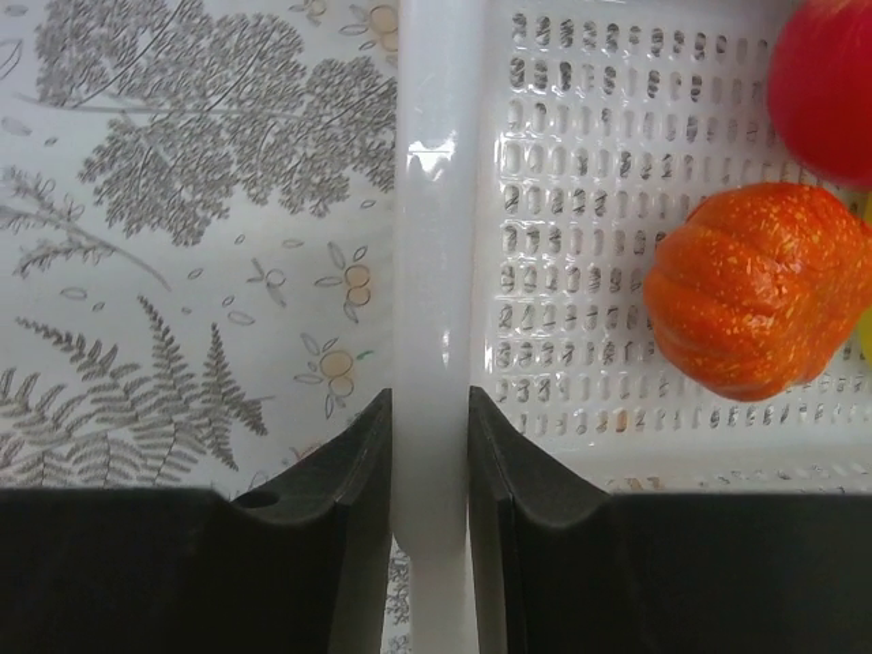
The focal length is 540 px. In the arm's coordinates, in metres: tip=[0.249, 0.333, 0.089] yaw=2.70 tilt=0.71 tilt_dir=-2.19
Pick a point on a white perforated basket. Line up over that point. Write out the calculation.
White perforated basket: at (624, 108)
Going straight down, the gripper lands at: (431, 401)
Offset right in the picture ≈ 0.086 m
Offset up in the picture ≈ 0.095 m
Picture right, in the arm's axes = (cos(yaw), sin(yaw)) = (cos(2.70), sin(2.70)) = (-0.904, 0.427)
Picture up, in the arm's axes = (-sin(yaw), cos(yaw)) = (-0.427, -0.904)
Move = offset right × picture right + offset up × picture up = 0.086 × (-0.904, 0.427) + 0.095 × (-0.427, -0.904) = (-0.118, -0.049) m
Goal = tip + move = (0.249, 0.333) + (-0.118, -0.049) = (0.131, 0.284) m
Distance to move = √((-0.118)² + (-0.049)²) = 0.128 m
Lined up before moving (within 0.02 m)? 0.128 ≥ 0.02, so no
